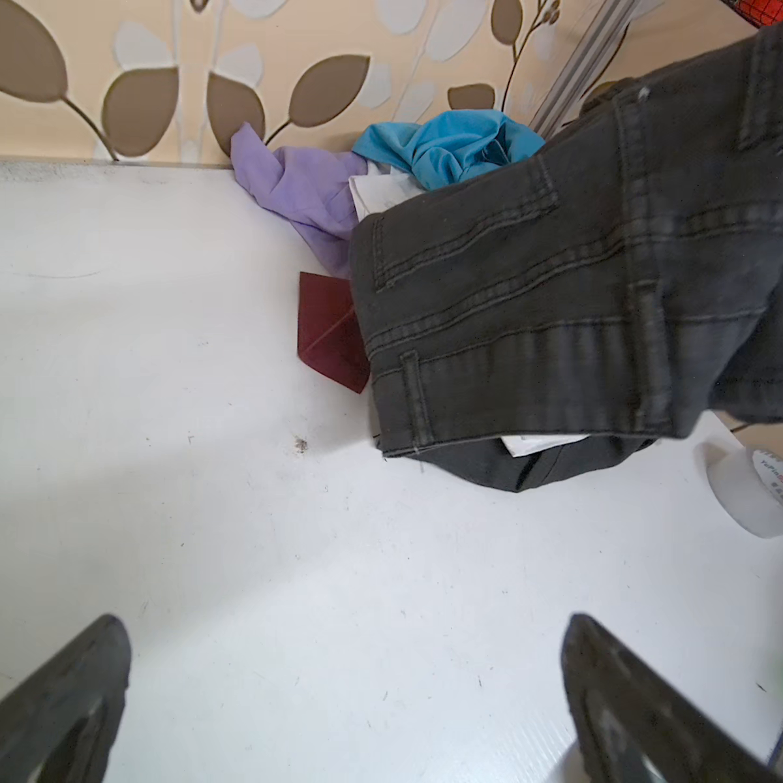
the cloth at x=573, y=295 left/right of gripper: right
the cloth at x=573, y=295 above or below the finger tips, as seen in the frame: above
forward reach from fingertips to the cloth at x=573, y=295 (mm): 192
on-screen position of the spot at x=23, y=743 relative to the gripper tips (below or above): below
